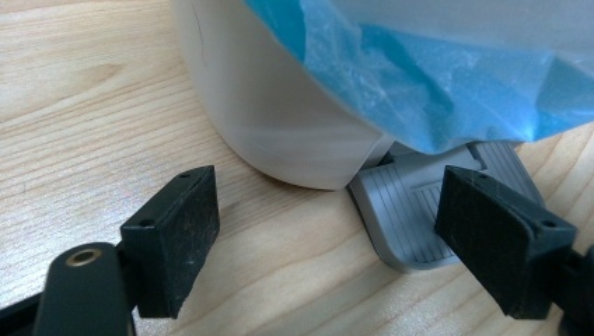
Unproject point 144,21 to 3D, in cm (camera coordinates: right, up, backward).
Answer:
(-7.6, 7.3, -15.1)

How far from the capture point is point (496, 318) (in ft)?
0.340

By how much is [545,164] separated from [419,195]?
81 millimetres

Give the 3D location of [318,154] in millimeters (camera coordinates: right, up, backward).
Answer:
(6, 4, -83)

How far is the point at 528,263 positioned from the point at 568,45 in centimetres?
4.2

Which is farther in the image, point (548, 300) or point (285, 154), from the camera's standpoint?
point (285, 154)

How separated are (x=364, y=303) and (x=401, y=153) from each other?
0.183 feet

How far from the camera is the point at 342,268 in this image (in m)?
0.105

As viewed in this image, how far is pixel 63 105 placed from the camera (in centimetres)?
12.0

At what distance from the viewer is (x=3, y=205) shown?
0.323 feet

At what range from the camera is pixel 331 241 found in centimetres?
10.9

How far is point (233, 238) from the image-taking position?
0.104 meters

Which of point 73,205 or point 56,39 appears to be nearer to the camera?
point 73,205

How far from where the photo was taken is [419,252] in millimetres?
102

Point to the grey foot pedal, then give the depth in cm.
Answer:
[406, 210], 10.8 cm

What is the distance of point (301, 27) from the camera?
3.9 centimetres

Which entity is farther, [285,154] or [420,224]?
[420,224]

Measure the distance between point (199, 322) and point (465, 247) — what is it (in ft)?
0.259
